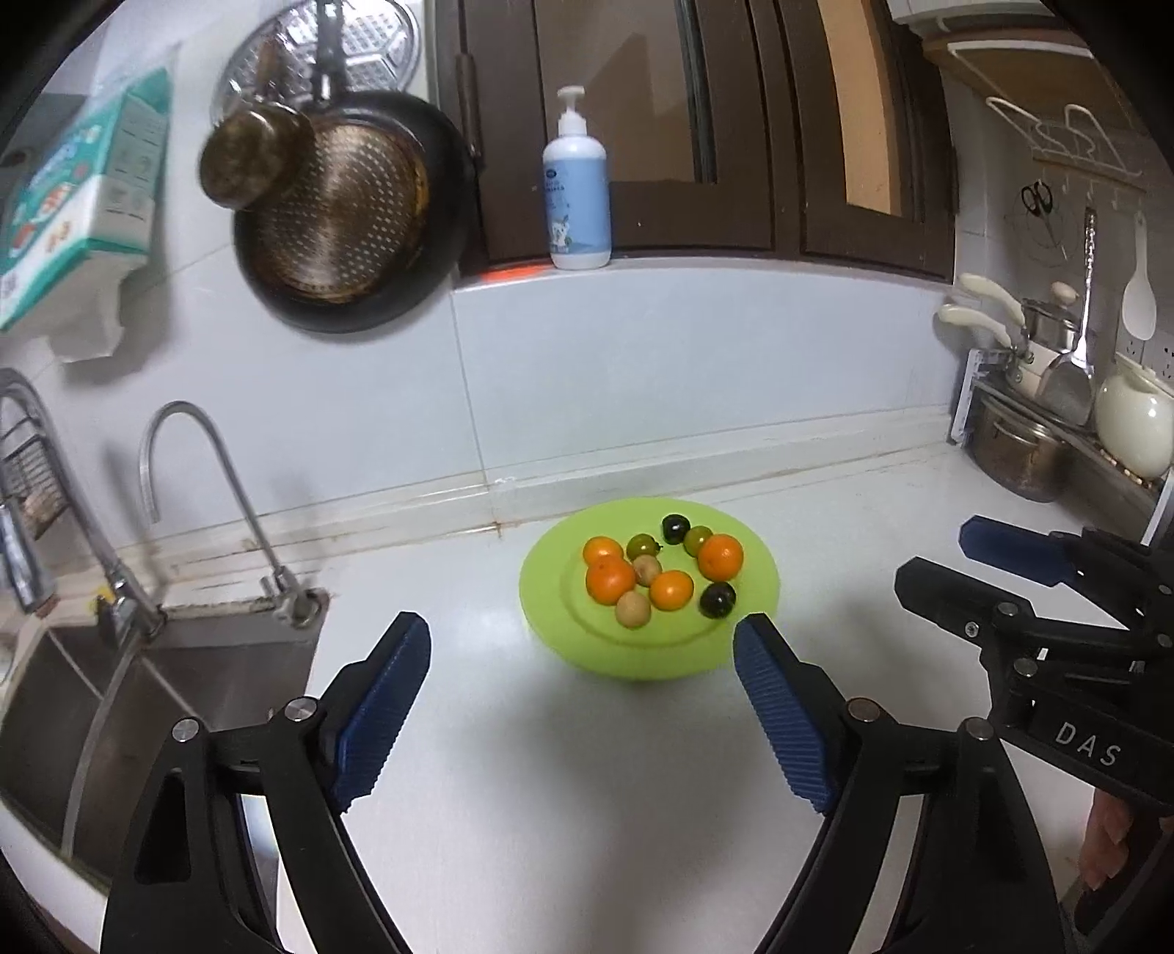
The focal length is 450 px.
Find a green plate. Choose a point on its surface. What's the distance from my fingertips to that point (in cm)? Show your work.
Where the fingertips would meet: pixel (580, 615), depth ≈ 13.1 cm
Green plate: pixel (679, 643), depth ≈ 32.4 cm
Ahead = object depth − fingertip depth = 32.4 − 13.1 = 19.3 cm
Right of the fingertips ≈ 7.4 cm
Down from the fingertips ≈ 7.5 cm
Total distance = √(ahead² + right² + down²) = √(19.3² + 7.4² + 7.5²) = 22.0 cm
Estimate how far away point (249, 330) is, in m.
0.326
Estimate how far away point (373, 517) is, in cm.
44.8
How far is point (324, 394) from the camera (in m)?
0.382
